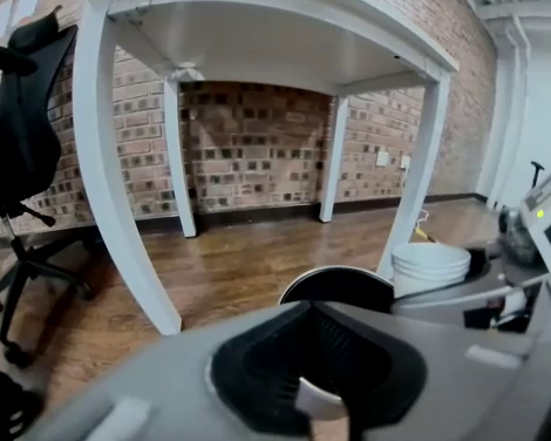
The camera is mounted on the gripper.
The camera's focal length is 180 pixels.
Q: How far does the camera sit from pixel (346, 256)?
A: Its depth is about 68.2 cm.
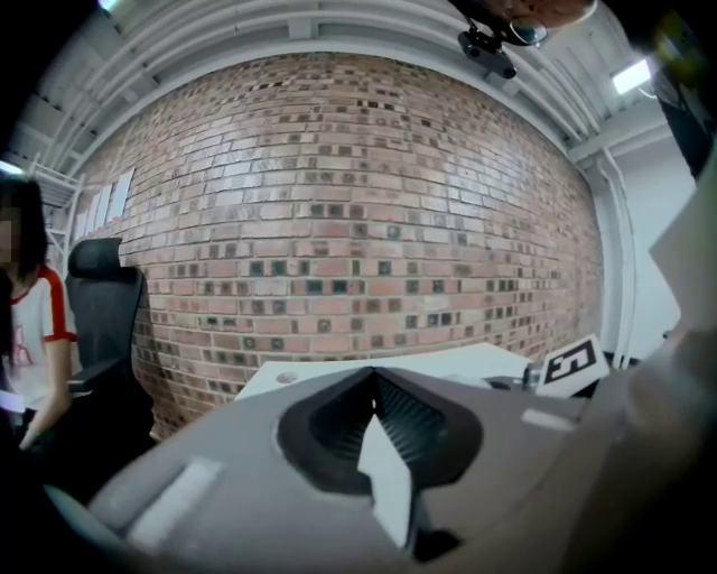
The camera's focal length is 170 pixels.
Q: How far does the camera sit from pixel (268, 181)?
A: Its depth is about 44.4 cm.
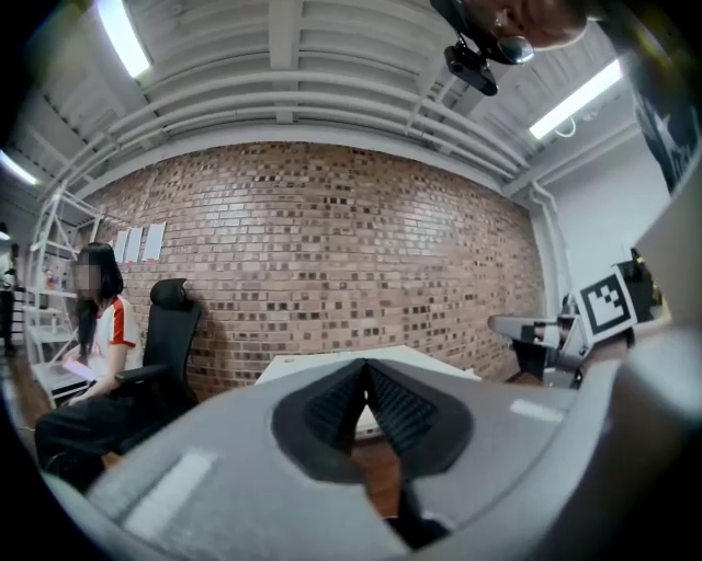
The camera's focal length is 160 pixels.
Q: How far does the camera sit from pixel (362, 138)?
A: Its depth is about 116.3 cm.
